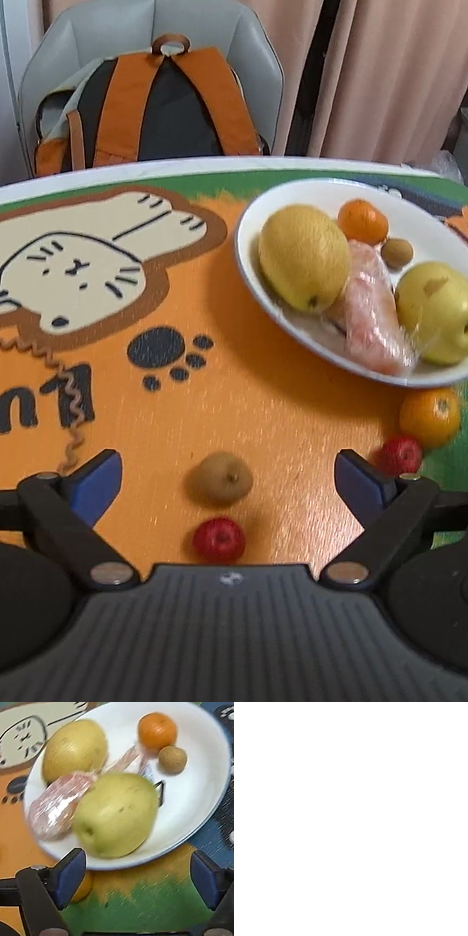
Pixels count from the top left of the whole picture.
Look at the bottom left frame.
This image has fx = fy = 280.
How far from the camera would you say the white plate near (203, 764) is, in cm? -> ~25.9 cm.
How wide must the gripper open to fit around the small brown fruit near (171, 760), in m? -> ~0.029 m.
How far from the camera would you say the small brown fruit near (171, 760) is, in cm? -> ~26.2 cm.
